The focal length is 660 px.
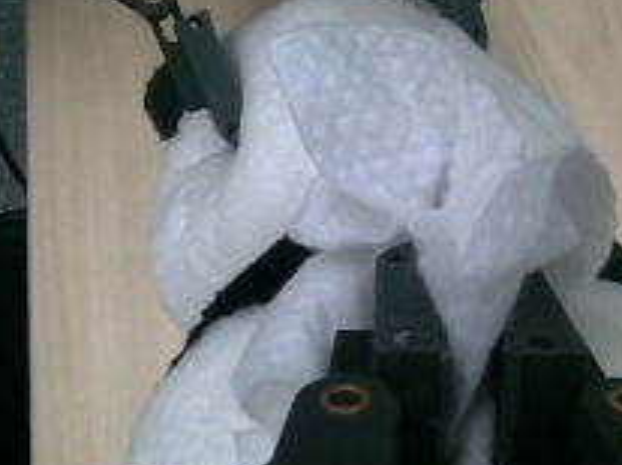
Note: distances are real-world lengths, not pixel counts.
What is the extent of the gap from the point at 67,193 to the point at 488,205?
0.22m

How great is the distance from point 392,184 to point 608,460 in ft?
0.21

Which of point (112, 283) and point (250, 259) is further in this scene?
point (112, 283)

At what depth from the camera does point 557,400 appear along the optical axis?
73mm

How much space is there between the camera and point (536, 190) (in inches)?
3.64

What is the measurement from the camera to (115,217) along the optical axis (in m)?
0.27

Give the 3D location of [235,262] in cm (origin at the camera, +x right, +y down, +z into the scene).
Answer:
(-1.8, 0.8, 16.7)

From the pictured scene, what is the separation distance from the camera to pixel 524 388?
73 millimetres

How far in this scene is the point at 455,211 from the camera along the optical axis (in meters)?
0.10

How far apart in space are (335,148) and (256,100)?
0.05 m

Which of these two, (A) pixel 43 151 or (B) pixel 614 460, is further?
(A) pixel 43 151

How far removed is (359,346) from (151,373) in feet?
0.56

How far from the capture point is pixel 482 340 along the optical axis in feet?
0.28

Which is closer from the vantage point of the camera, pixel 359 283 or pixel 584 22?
pixel 359 283

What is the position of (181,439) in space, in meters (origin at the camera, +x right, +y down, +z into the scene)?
(-0.022, 0.036, 0.115)

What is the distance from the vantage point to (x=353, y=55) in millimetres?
128

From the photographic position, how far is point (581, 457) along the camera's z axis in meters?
0.07
